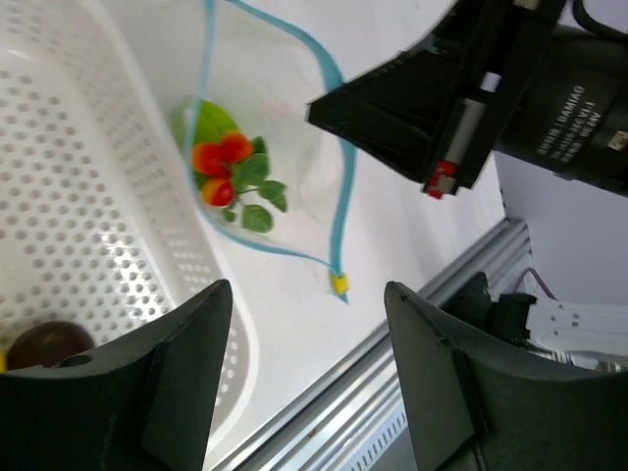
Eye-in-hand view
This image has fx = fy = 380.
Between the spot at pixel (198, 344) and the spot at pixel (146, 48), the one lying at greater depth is the spot at pixel (146, 48).
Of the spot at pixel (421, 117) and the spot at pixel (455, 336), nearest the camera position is the spot at pixel (455, 336).
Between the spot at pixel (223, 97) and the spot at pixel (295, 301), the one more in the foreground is the spot at pixel (223, 97).
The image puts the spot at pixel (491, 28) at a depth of 14.8 cm.
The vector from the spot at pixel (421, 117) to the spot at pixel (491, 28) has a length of 4.9 cm.
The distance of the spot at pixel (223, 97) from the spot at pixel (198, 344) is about 32.8 cm.
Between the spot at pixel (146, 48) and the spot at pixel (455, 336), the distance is 35.9 cm.
